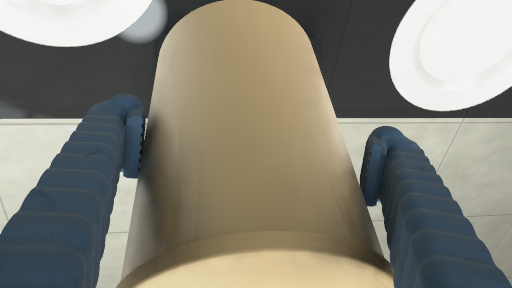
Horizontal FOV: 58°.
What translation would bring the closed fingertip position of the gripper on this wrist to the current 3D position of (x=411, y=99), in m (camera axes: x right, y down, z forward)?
(0.250, -0.073, 0.440)

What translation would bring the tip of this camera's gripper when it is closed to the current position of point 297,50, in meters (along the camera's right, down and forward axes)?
(0.029, -0.064, 0.006)

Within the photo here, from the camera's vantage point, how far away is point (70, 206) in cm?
13.4

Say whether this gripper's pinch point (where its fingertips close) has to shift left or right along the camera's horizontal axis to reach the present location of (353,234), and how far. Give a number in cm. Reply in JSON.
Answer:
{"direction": "right", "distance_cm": 4.3}

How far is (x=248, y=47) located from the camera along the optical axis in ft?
0.943

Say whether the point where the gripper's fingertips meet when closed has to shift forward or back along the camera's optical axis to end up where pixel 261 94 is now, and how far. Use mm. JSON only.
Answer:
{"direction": "back", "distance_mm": 51}

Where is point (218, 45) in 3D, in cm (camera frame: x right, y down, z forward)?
(-2.4, -6.2, 29.1)

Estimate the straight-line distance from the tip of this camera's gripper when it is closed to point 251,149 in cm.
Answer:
8.4

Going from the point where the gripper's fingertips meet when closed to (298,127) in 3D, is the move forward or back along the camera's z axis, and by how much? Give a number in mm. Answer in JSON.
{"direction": "back", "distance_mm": 63}

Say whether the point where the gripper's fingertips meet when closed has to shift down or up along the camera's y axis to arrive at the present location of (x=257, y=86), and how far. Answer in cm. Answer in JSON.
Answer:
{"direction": "up", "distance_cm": 3.4}

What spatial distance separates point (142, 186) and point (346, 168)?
0.352 feet

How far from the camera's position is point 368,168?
26.9cm

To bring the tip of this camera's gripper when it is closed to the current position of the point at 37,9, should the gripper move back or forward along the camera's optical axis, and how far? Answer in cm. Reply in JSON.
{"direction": "forward", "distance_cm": 26.2}

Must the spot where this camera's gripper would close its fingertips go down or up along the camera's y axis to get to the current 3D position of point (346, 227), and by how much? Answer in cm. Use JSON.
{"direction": "down", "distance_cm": 3.4}

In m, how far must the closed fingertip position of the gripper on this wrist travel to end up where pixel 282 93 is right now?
0.056

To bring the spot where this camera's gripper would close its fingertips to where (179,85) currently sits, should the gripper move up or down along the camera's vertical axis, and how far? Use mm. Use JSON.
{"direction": "up", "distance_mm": 37}

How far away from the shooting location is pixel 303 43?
0.329 m

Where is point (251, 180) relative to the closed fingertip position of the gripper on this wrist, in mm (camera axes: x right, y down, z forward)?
(-1, 14, -98)

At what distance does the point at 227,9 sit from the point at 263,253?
20.3cm
